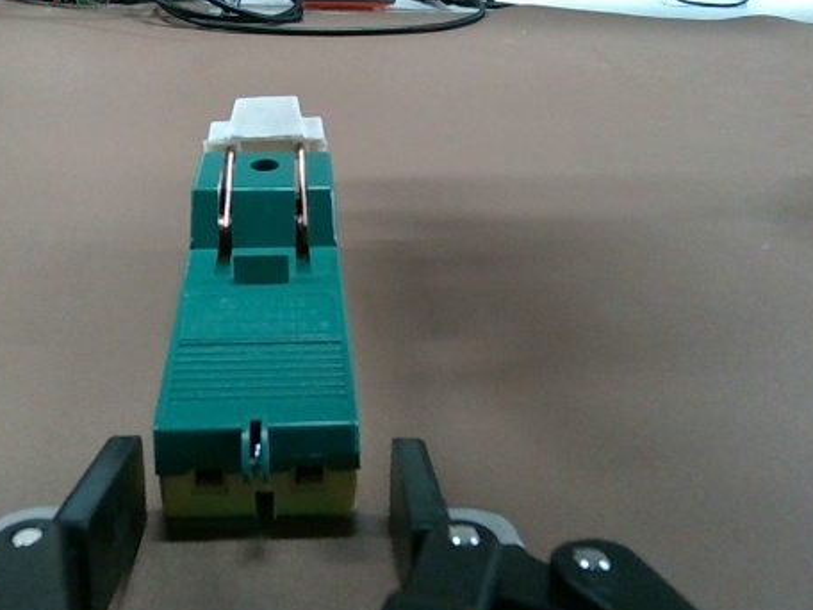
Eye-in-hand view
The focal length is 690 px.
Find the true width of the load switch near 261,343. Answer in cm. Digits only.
4.3
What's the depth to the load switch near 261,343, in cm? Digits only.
16.4
